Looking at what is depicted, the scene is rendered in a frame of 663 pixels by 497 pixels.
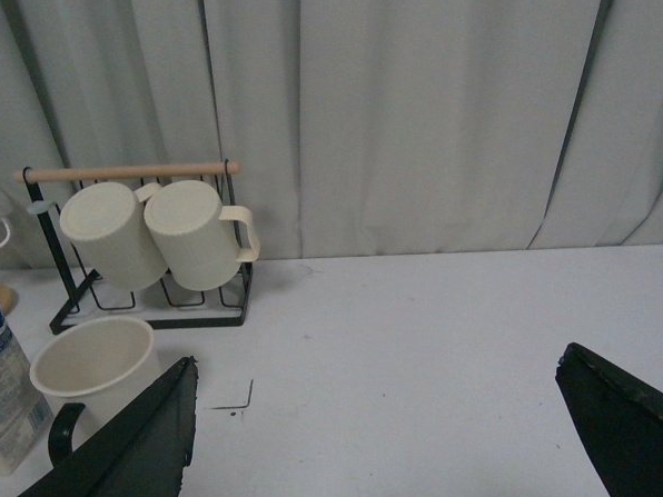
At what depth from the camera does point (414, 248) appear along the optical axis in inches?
25.74

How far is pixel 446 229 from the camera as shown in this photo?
24.85 inches

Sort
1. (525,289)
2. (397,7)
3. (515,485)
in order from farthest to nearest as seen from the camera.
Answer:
(525,289), (397,7), (515,485)

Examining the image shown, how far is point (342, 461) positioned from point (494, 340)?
0.228 meters

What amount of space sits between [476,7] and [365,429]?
0.435 m

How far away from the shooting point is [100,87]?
0.482 m

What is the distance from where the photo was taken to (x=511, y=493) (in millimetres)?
338

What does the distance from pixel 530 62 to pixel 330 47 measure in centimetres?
22.0

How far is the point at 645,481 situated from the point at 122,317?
399mm

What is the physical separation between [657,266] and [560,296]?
0.182m

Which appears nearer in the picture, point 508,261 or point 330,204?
point 330,204

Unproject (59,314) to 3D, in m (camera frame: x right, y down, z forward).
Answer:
(-0.328, 0.079, 0.523)

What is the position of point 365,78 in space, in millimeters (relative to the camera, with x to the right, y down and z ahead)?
(37, -188, 493)

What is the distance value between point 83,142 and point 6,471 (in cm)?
36.2

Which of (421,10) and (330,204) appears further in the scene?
(330,204)

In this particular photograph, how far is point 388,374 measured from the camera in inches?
17.68

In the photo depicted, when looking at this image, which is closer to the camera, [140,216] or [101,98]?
[140,216]

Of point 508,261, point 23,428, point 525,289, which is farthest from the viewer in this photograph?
point 508,261

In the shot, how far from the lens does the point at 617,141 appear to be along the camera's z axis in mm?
548

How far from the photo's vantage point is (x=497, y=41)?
0.481 metres

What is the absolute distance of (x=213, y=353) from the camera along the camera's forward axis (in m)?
0.482

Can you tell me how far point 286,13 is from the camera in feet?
1.498

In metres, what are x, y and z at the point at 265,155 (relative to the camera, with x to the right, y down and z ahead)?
(-0.081, -0.114, 0.545)
